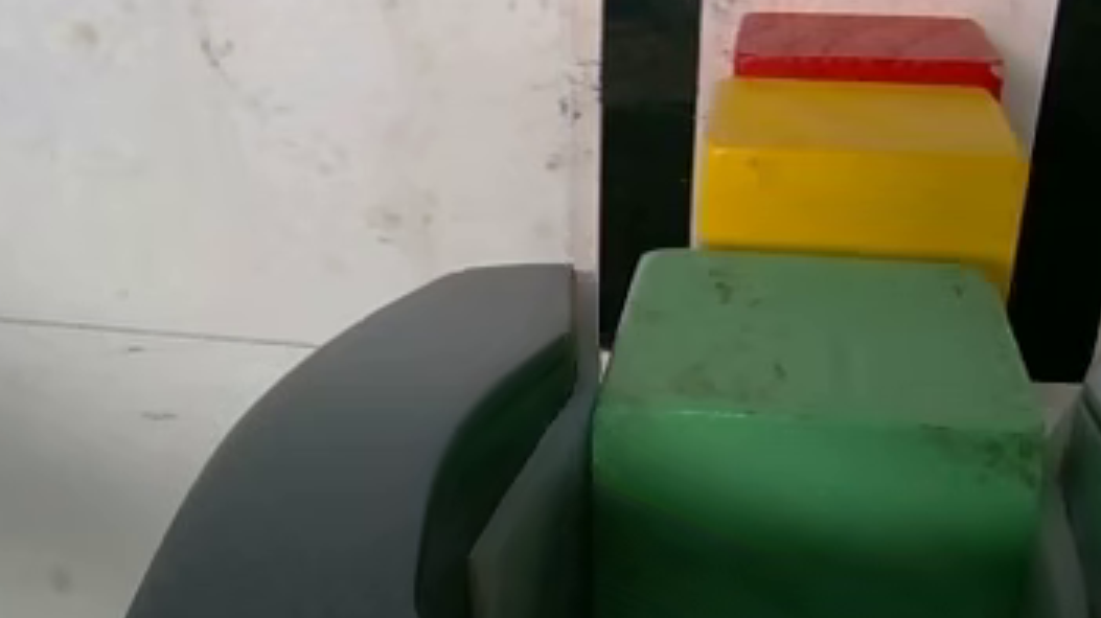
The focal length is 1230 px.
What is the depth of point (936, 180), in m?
0.149
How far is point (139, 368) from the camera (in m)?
0.274
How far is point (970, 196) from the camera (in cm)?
14.9
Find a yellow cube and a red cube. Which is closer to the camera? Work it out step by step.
Yellow cube: pixel (861, 174), depth ~ 15.0 cm
Red cube: pixel (867, 48), depth ~ 18.7 cm
Depths: 15.0 < 18.7
Closer: yellow cube
